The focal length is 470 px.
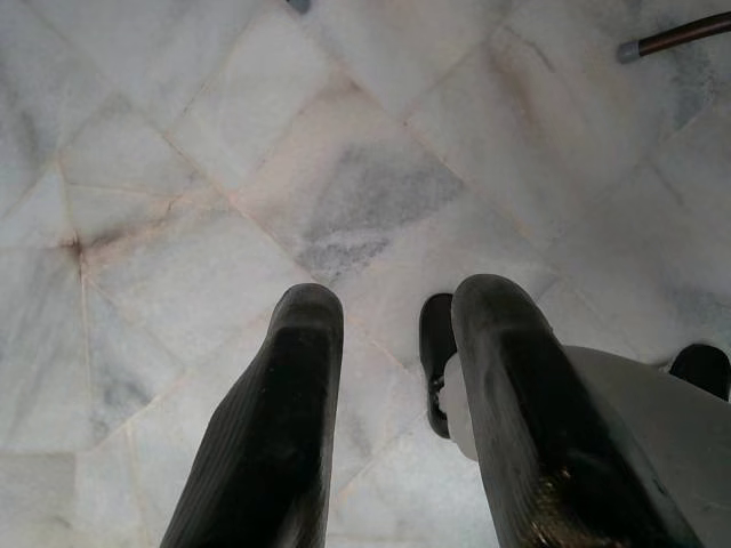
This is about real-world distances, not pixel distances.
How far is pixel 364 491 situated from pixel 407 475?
6.4cm

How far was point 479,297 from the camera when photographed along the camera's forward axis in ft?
0.30

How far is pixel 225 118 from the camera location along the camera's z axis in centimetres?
66.8

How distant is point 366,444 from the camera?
654mm

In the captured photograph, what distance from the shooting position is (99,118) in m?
0.68

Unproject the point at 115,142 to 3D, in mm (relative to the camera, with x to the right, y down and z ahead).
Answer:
(-372, -192, 679)

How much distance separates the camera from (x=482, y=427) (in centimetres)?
8.1

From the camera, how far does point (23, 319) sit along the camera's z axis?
68.7 centimetres

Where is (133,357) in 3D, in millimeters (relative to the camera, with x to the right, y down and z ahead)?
(-345, 124, 675)

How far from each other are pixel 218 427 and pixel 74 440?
0.78 meters

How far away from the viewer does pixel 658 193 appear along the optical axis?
62.7 centimetres

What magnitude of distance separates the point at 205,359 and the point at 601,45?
70.8cm

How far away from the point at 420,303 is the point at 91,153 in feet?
1.73

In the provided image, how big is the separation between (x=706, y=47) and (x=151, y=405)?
0.92m

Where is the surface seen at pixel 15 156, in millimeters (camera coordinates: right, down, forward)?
(-528, -173, 689)

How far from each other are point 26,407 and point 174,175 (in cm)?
41.0

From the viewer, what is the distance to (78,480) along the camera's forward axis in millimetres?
681

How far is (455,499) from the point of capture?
648 millimetres
